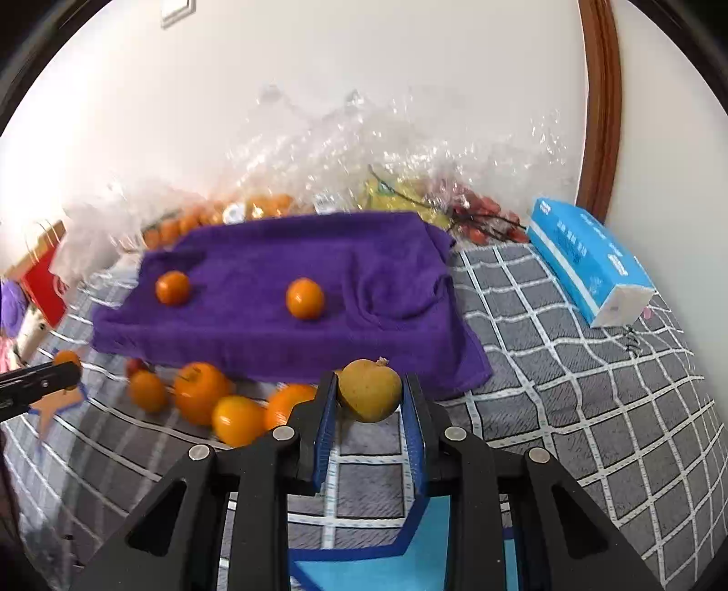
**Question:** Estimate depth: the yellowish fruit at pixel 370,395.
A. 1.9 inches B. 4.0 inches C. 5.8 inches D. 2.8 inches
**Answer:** B. 4.0 inches

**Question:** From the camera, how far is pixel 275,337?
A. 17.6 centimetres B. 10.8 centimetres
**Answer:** A. 17.6 centimetres

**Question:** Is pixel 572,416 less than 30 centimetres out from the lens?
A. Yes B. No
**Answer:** A. Yes

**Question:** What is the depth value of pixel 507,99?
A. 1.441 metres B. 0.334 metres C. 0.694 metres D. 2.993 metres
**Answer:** B. 0.334 metres

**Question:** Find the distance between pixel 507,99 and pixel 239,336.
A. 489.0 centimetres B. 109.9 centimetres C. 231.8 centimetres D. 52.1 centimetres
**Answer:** D. 52.1 centimetres

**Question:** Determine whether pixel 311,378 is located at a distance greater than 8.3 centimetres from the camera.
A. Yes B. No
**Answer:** A. Yes

